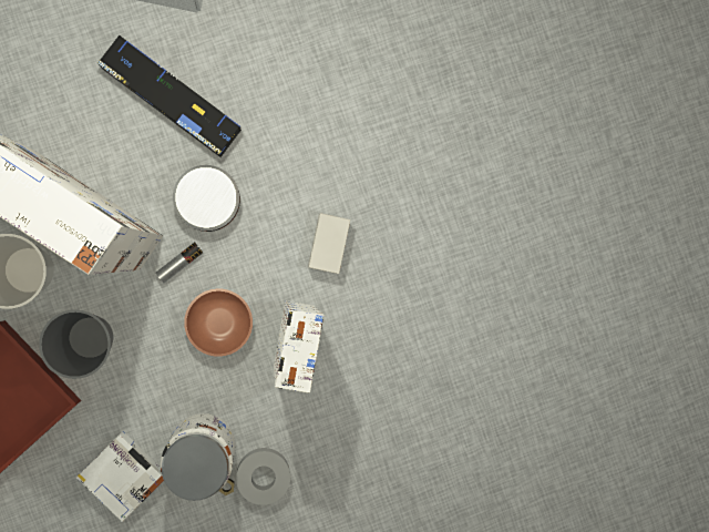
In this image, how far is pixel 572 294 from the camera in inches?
42.90

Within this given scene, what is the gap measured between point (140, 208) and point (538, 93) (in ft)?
1.854

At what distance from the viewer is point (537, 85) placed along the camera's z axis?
3.548 feet

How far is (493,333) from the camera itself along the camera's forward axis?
3.534 ft

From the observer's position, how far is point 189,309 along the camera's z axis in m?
1.005

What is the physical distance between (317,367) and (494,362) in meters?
0.245

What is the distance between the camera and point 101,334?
1.014 m

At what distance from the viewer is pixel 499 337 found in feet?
3.538

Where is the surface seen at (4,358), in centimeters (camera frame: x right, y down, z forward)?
(-45.1, 11.9, 100.1)

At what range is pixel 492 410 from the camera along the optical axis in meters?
1.078

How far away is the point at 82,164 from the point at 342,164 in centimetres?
34.1

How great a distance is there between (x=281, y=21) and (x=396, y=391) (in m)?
0.522

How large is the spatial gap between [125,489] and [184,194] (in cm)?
38.6

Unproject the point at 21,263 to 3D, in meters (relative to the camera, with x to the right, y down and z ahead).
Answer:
(-0.429, -0.004, 1.002)

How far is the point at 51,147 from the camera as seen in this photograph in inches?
39.70

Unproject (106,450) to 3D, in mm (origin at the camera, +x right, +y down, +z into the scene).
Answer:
(-317, 236, 996)

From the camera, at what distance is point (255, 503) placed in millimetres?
1023
